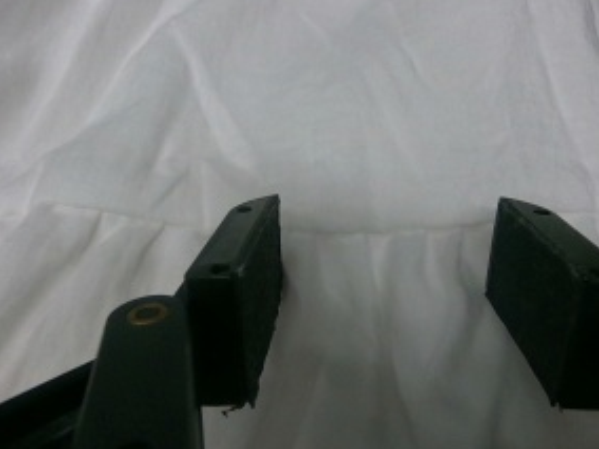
What depth does the camera see the point at (490, 445) at?
a: 12 centimeters b: 9 centimeters
b: 9 centimeters
Can you tell how far the point at (372, 7) is from the camera?
a: 39 centimeters b: 18 centimeters
b: 18 centimeters
Could you estimate how far the point at (456, 336) is from the camera?
a: 39 centimeters b: 19 centimeters c: 10 centimeters d: 5 centimeters
c: 10 centimeters
What's the z-distance of the point at (568, 154) from the camera?
a: 19 centimeters b: 9 centimeters c: 13 centimeters
c: 13 centimeters
